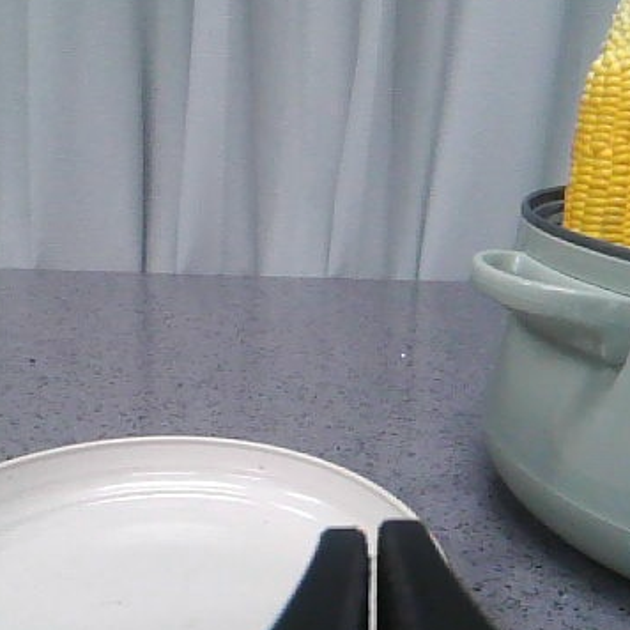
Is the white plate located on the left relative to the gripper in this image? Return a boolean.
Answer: True
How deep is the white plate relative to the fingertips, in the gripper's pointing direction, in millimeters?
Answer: Only counting the approach direction, the white plate is forward of the fingertip plane by 143 mm.
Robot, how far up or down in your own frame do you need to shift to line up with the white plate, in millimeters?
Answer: In the eye-in-hand camera, the up/down gap between the gripper's aim and the white plate is 116 mm down.
